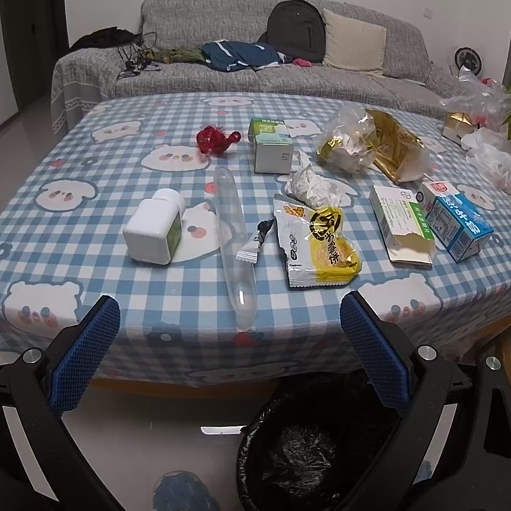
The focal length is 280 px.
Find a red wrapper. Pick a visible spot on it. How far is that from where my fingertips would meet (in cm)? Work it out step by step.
Where the fingertips would meet: at (228, 294), depth ≈ 13.1 cm
Red wrapper: at (216, 140), depth ≈ 37.9 cm
Ahead = object depth - fingertip depth = 37.9 - 13.1 = 24.8 cm
Right of the fingertips ≈ -1.8 cm
Down from the fingertips ≈ -15.2 cm
Distance = √(ahead² + right² + down²) = √(24.8² + (-1.8)² + (-15.2)²) = 29.1 cm
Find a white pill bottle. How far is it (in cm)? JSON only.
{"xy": [154, 232], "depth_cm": 22.2}
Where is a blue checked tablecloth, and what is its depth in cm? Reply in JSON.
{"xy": [62, 243], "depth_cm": 26.3}
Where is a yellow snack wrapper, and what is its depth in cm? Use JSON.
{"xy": [319, 247], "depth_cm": 25.6}
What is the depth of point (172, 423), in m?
0.487
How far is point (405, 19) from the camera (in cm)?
126.1
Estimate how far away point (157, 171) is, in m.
0.363
